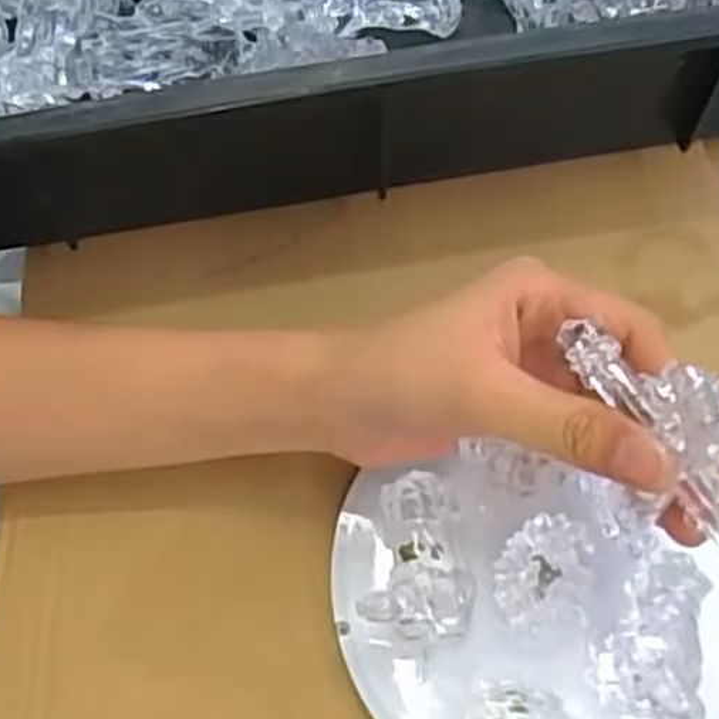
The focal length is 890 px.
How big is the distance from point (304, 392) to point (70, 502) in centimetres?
11.1

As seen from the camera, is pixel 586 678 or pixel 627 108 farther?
pixel 627 108

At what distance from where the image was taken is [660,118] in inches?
15.14

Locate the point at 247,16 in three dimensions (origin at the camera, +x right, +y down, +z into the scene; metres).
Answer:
(-0.051, -0.157, 0.384)

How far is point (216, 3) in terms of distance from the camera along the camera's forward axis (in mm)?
381

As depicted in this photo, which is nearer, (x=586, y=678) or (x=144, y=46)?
(x=586, y=678)

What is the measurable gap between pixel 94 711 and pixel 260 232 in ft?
0.61

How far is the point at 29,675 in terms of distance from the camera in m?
0.32

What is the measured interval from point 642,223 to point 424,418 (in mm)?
159

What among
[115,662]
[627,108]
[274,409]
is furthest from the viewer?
[627,108]

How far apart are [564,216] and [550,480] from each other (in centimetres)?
11.4

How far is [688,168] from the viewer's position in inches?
15.48

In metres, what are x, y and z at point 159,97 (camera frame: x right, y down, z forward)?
(-0.070, -0.091, 0.295)

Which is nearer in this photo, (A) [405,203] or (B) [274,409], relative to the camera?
(B) [274,409]

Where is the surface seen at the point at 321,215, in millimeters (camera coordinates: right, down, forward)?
(-17, -64, 383)

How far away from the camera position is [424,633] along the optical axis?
0.31 m

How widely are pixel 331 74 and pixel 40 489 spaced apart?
18.5cm

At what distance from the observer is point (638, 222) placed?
14.88 inches

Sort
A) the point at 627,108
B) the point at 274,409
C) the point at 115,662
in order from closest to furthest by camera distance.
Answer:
the point at 274,409 < the point at 115,662 < the point at 627,108

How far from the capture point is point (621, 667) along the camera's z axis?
0.971 ft

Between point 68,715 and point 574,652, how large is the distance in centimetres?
16.3

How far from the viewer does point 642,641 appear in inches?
11.66

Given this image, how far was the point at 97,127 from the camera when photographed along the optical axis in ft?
0.97
